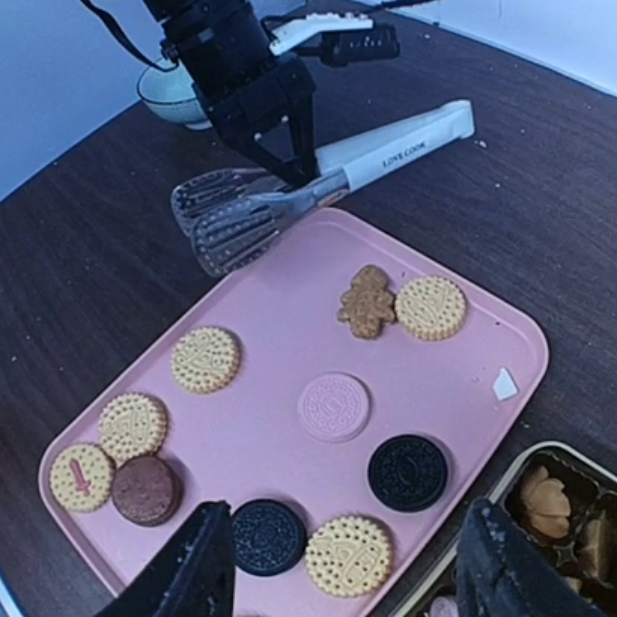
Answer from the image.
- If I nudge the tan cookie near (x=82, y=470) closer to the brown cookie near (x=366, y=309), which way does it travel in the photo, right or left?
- Right.
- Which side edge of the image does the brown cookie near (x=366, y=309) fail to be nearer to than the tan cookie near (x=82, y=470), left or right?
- Left.
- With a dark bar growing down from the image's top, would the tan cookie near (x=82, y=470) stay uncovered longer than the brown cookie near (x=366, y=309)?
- Yes.
